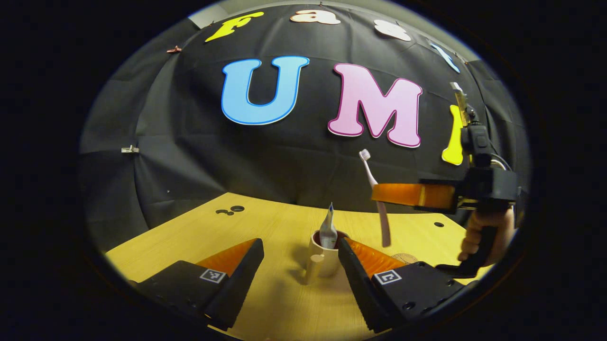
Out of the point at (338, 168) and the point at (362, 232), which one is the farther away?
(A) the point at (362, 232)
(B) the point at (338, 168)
B
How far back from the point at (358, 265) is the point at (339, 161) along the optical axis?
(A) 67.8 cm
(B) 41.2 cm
B
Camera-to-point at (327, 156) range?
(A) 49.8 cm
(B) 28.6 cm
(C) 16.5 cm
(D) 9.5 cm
A
